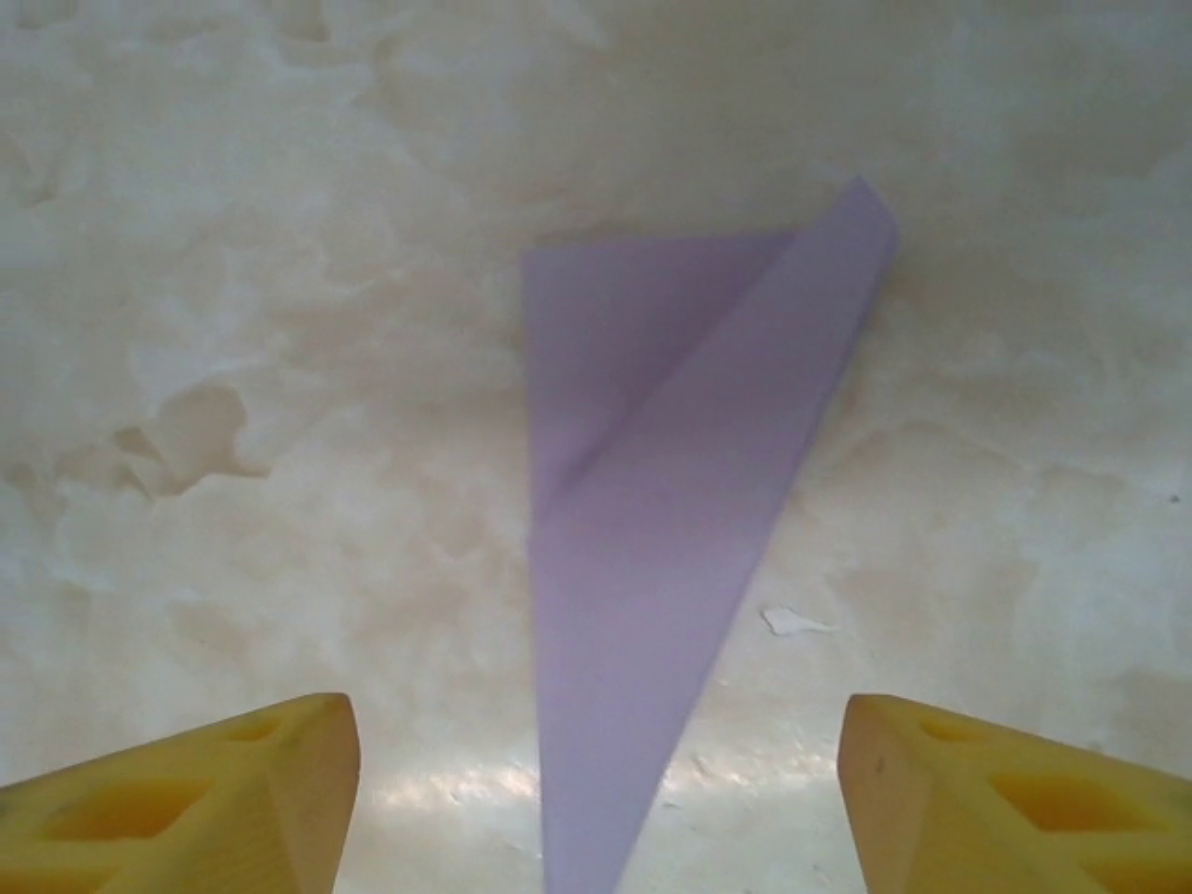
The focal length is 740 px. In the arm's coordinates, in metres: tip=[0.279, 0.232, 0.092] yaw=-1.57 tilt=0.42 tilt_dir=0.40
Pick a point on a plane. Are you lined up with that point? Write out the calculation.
Plane: at (671, 524)
Spot straight below the gripper: (659, 578)
Gap right in the picture ≈ 0.003 m
Gap up in the picture ≈ 0.014 m
Picture right, in the arm's axes = (cos(yaw), sin(yaw)) = (cos(-1.57), sin(-1.57)) = (0.001, -1.000)
Picture up, in the arm's axes = (-sin(yaw), cos(yaw)) = (1.000, 0.001)
Move = gap right * picture right + gap up * picture up = 0.003 * (0.001, -1.000) + 0.014 * (1.000, 0.001) = (0.014, -0.003) m
Target = tip + move = (0.279, 0.232) + (0.014, -0.003) = (0.293, 0.229) m
Length of the move = sqrt(0.014^2 + (-0.003)^2) = 0.014 m
Lined up (within 0.02 m)? 0.014 < 0.02, so yes
